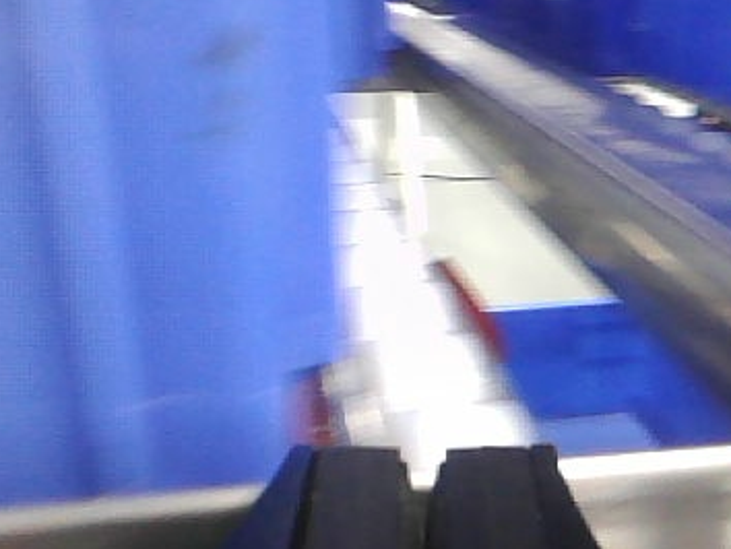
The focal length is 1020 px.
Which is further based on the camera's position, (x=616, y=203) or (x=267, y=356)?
(x=616, y=203)

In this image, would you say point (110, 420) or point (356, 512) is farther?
point (110, 420)

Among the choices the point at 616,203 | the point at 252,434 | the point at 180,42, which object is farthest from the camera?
the point at 616,203

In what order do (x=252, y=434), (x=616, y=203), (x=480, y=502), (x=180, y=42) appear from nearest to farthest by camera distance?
(x=480, y=502) → (x=180, y=42) → (x=252, y=434) → (x=616, y=203)

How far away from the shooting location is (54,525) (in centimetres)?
17.2

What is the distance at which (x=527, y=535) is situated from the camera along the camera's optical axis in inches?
3.64

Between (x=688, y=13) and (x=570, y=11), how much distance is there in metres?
0.159

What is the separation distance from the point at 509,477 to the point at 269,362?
10.5 centimetres

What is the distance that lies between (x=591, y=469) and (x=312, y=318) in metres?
0.060

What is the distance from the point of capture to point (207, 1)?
6.46 inches

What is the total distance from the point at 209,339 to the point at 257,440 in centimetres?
2.6

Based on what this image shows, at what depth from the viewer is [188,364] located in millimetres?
196

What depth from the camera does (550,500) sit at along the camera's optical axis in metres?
0.099

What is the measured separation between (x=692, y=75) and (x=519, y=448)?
0.469 m

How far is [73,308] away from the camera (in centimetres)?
18.1

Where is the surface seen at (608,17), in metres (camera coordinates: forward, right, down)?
(0.615, 0.149, -0.158)

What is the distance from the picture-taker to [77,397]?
0.625ft

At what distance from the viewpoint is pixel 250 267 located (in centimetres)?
18.9

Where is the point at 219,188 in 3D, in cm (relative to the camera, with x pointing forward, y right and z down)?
(18.0, -2.5, -1.5)

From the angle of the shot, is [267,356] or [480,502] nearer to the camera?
[480,502]

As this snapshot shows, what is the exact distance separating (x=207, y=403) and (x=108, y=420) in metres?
0.019

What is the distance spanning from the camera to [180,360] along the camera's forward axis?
19.4cm

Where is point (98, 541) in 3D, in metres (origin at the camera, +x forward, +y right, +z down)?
(0.172, -0.043, 0.043)
